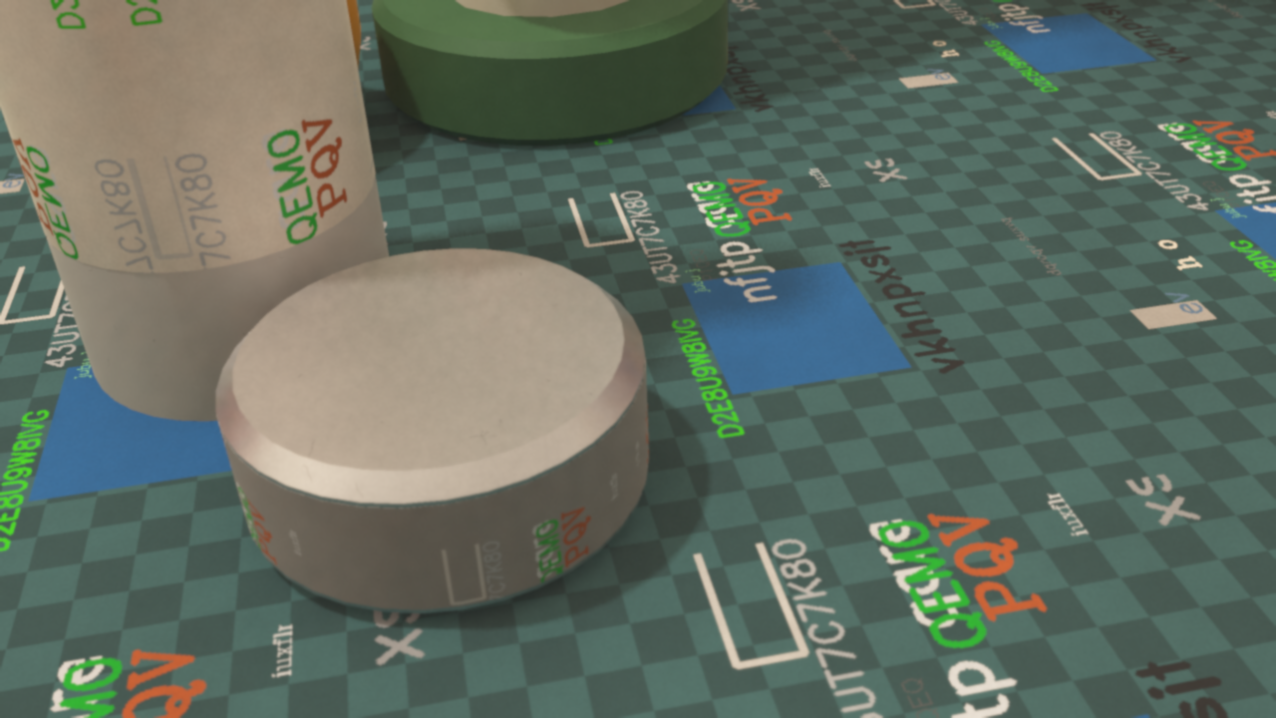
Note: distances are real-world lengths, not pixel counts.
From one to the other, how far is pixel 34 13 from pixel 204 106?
34mm

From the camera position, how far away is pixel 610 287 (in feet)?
1.082

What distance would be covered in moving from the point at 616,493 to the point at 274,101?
0.106m

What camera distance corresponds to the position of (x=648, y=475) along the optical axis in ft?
0.874

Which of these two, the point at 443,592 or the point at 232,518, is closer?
the point at 443,592

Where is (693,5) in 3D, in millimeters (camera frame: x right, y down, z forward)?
(18, -115, 405)

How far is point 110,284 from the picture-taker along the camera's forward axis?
269 millimetres

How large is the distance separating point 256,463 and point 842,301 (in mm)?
159

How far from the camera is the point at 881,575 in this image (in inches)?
9.44

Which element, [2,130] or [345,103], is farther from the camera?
[2,130]

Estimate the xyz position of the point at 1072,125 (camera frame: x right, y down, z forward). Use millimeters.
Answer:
(141, -76, 403)

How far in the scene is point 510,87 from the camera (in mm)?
388

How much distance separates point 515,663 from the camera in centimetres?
22.5

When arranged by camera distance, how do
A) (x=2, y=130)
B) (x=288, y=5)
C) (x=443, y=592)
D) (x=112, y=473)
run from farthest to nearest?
(x=2, y=130) → (x=112, y=473) → (x=288, y=5) → (x=443, y=592)

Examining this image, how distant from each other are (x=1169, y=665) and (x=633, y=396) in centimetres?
10.7

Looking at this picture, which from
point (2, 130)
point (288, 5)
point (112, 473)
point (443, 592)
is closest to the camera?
point (443, 592)

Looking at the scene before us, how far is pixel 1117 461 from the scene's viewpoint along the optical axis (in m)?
0.265

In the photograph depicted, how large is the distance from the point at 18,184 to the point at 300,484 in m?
0.232

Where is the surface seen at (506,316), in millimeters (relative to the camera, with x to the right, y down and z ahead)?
(-27, -9, 255)

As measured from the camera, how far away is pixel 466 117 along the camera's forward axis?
0.399 meters

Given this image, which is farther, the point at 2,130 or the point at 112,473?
the point at 2,130

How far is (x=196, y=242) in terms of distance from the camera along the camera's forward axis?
26.1cm

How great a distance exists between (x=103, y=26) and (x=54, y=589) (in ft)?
0.358
